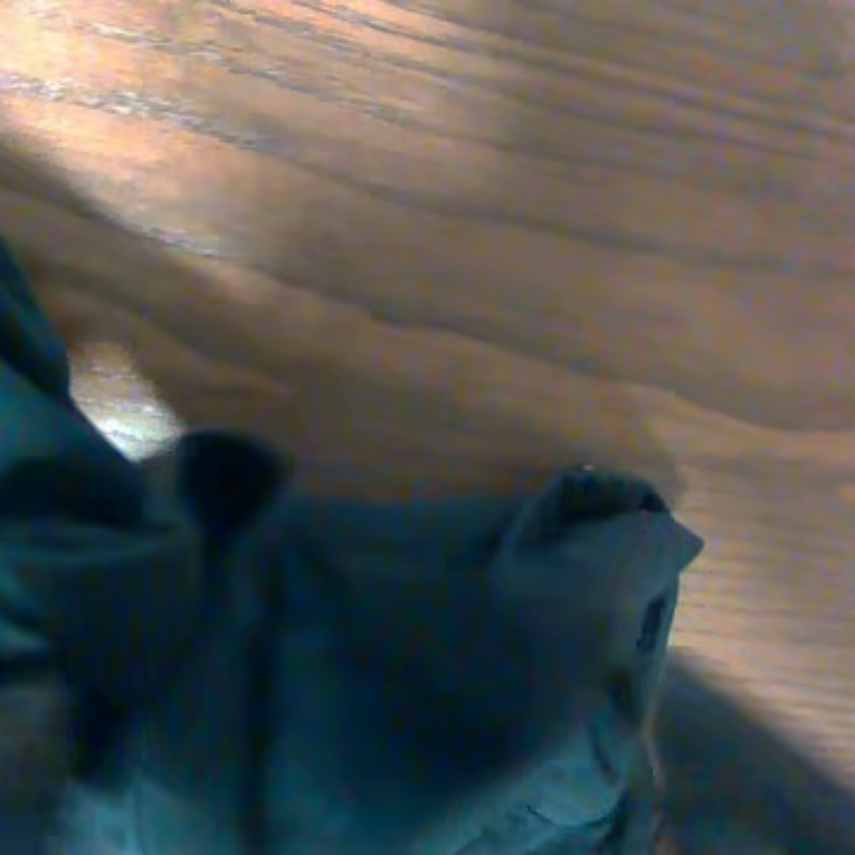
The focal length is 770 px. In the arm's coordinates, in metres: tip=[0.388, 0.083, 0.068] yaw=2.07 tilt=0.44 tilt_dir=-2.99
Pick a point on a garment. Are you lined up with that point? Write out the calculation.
Garment: at (362, 673)
Spot straight below the gripper: (314, 591)
Gap right in the image ≈ 0.008 m
Gap up in the image ≈ -0.014 m
Image right, in the arm's axes = (cos(yaw), sin(yaw)) = (cos(2.07), sin(2.07)) = (-0.479, 0.878)
Image up, in the arm's axes = (-sin(yaw), cos(yaw)) = (-0.878, -0.479)
Move = gap right × image right + gap up × image up = 0.008 × (-0.479, 0.878) + (-0.014) × (-0.878, -0.479) = (0.008, 0.014) m
Goal = tip + move = (0.388, 0.083) + (0.008, 0.014) = (0.396, 0.097) m
Distance to move = √(0.008² + 0.014²) = 0.016 m
Lined up (within 0.02 m)? 0.016 < 0.02, so yes
